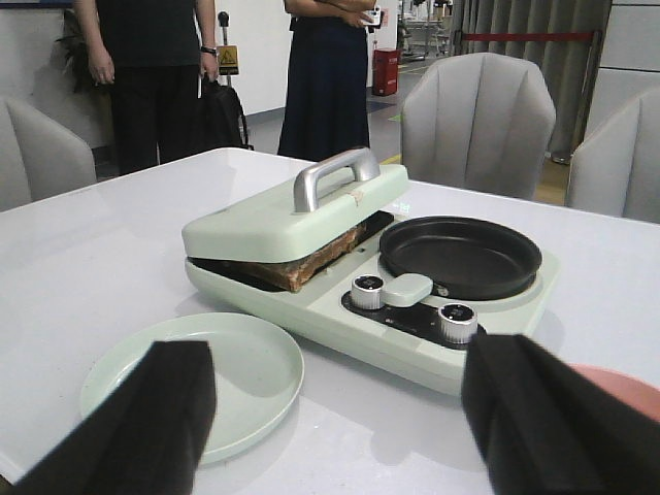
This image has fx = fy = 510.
In this image, the depth of point (608, 34) is roughly 277 centimetres.
The camera sees point (246, 195) at a depth of 91 centimetres.
Of point (622, 190) and point (132, 403), the more distant from the viewpoint is point (622, 190).
In camera coordinates, point (300, 196) has a depth of 48 centimetres.
